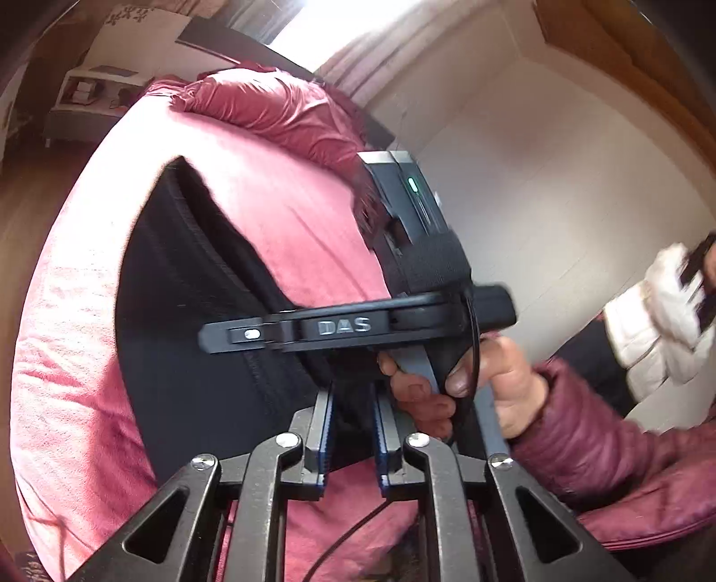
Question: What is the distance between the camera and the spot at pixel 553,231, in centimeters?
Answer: It's about 168.8 centimeters away.

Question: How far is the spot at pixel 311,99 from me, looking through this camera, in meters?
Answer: It's roughly 1.030 meters from the lens.

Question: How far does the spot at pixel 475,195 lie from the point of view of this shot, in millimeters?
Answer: Maybe 2130 millimeters.

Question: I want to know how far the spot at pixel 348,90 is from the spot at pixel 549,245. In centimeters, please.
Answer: My estimate is 195.3 centimeters.

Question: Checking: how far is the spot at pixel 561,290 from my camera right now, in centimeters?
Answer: Its depth is about 166.2 centimeters.

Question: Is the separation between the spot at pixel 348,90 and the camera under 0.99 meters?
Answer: No

